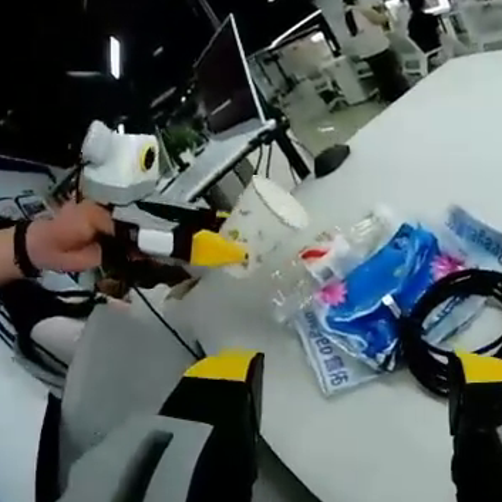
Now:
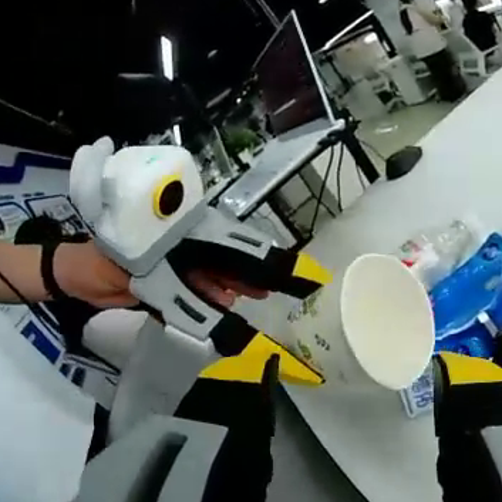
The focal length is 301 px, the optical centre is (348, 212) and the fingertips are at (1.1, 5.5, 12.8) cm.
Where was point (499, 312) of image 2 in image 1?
[404, 295]
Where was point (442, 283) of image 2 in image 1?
[356, 271]
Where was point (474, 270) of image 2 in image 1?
[384, 259]
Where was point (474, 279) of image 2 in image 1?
[384, 266]
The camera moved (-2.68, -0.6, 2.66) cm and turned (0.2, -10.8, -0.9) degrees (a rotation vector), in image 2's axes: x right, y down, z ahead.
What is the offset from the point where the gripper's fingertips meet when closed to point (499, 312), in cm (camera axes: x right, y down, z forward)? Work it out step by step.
In image 1: (404, 295)
Lens distortion: too large to triangulate
Estimated depth ≈ 20.8 cm
Right of the camera ≈ 12.0 cm
Down from the camera ≈ 7.9 cm
Offset = (right, down, depth) − fingertips = (12.0, 7.9, 20.8) − (1.1, 5.5, 12.8) = (10.9, 2.4, 8.0) cm
Between the fingers? no
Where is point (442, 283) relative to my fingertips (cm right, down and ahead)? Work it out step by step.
In image 1: (356, 271)
Lens distortion: too large to triangulate
Estimated depth ≈ 27.7 cm
Right of the camera ≈ 9.2 cm
Down from the camera ≈ 6.9 cm
Offset = (right, down, depth) − fingertips = (9.2, 6.9, 27.7) − (1.1, 5.5, 12.8) = (8.1, 1.4, 14.9) cm
Between the fingers? no
